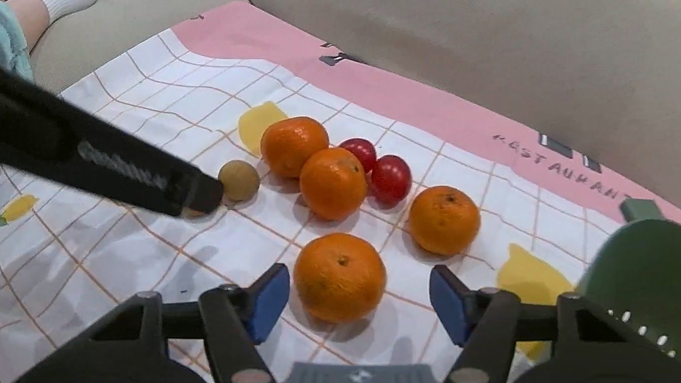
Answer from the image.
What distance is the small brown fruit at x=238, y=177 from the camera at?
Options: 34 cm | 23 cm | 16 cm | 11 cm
23 cm
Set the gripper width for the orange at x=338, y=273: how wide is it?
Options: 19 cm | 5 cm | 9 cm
5 cm
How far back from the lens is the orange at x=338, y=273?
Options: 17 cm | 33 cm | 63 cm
17 cm
